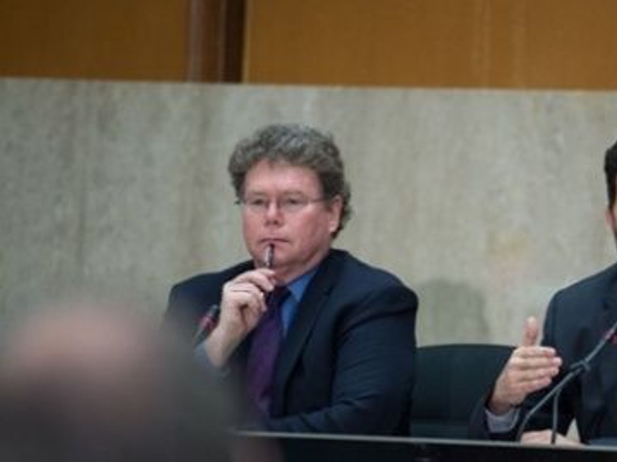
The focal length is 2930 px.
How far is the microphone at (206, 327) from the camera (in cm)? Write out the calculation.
Opposite edges: (219, 305), (194, 343)
Actual size across the line of sight ≈ 10.6 cm
Size in the image = √((219 − 194)² + (343 − 305)²) = 45 px
Depth = focal length × actual size / size in the image = 2930 × 10.6 / 45 = 690.2 cm
